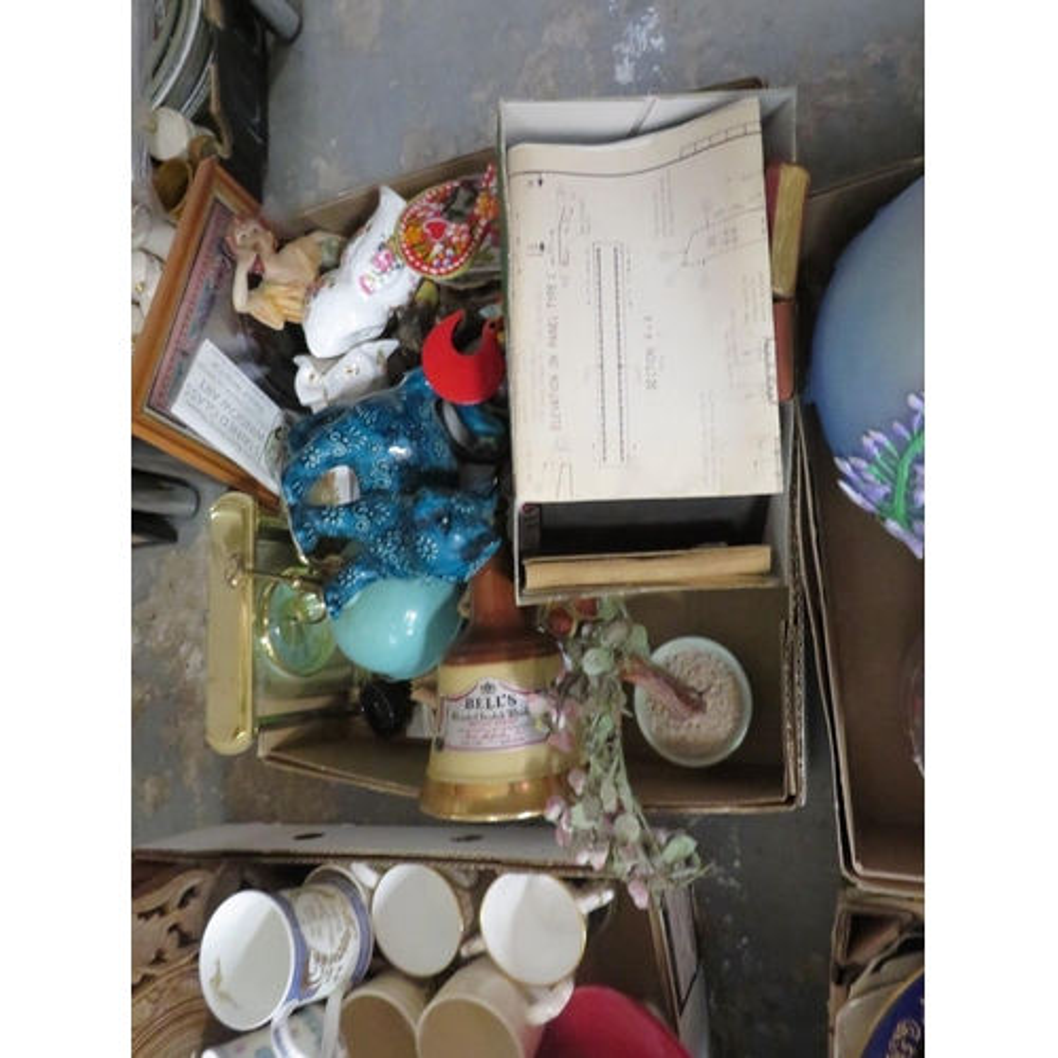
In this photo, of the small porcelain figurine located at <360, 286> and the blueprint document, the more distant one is the small porcelain figurine.
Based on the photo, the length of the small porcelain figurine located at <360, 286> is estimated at 0.127 m.
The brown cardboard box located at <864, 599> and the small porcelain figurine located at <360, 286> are 0.417 m apart.
